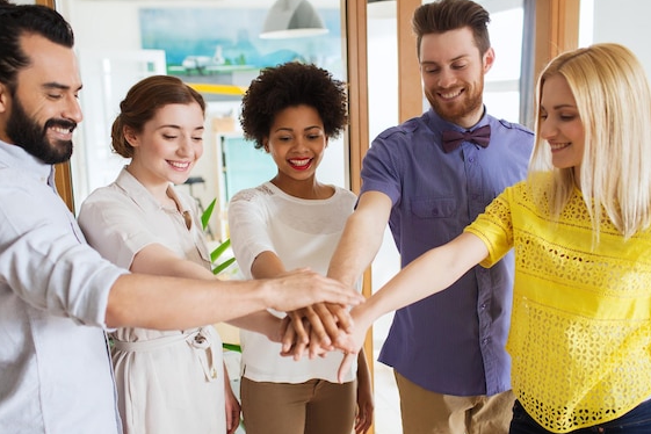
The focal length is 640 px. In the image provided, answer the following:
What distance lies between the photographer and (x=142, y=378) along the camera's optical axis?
66.0 inches

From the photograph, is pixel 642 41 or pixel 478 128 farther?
pixel 642 41

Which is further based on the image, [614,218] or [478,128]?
[478,128]

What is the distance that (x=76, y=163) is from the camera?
8.38 feet

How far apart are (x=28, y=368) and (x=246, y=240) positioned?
717mm

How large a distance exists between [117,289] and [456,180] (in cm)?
113

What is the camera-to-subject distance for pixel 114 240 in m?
1.59

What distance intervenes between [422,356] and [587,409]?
1.80 ft

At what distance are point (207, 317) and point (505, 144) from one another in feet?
3.98

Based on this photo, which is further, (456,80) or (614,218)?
(456,80)

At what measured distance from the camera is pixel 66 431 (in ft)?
4.51

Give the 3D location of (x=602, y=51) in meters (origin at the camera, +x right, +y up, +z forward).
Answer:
(0.67, 0.40, 1.55)

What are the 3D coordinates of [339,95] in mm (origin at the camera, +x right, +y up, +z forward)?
(48, 424, 2227)

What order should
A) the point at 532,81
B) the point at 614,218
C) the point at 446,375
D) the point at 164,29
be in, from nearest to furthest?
the point at 614,218 < the point at 446,375 < the point at 164,29 < the point at 532,81

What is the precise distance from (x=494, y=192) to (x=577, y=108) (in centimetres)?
48

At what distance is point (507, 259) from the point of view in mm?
2002

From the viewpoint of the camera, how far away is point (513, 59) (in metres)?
3.52

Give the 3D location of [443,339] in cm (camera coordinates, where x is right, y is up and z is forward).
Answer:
(37, -38, 198)

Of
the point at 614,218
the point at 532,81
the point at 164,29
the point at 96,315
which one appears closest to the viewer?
the point at 96,315

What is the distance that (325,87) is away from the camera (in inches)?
85.4

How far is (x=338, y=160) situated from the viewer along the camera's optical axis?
2.89 m

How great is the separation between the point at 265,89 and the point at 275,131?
17 centimetres

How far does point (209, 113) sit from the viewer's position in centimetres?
278
